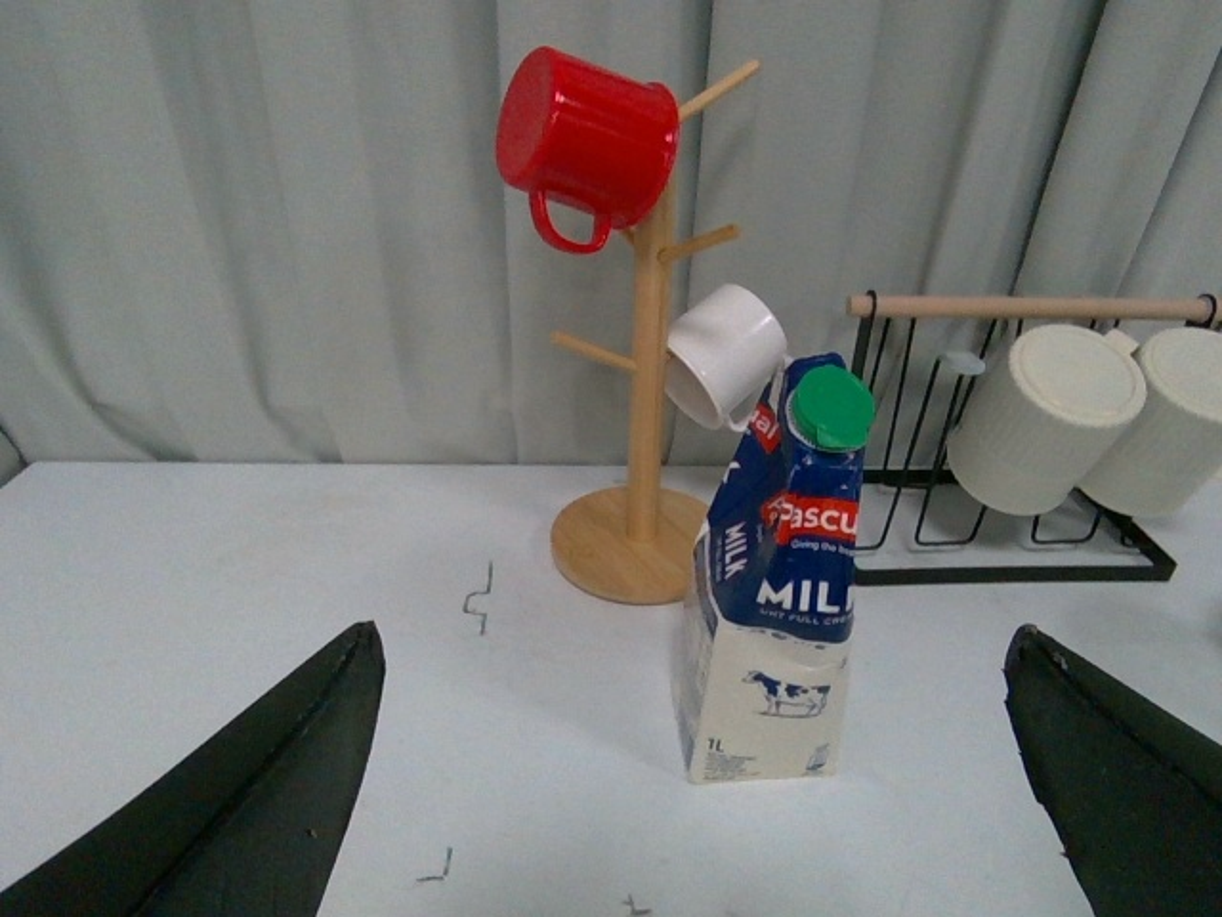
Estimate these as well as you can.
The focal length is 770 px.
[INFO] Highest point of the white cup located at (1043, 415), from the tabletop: 16.8 centimetres
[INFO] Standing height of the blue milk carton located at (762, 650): 21.0 centimetres
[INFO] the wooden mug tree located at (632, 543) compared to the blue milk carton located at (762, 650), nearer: The blue milk carton
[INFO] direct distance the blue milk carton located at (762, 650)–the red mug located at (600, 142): 23.9 centimetres
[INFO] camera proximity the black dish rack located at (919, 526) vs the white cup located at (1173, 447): The white cup
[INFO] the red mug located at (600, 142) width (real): 8.7 centimetres
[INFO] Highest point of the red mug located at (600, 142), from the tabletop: 30.5 centimetres
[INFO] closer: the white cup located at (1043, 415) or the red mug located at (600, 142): The red mug
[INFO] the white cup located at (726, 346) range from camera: 46.3 centimetres
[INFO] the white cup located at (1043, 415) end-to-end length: 12.5 centimetres
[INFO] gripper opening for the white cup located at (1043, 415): 7.7 centimetres
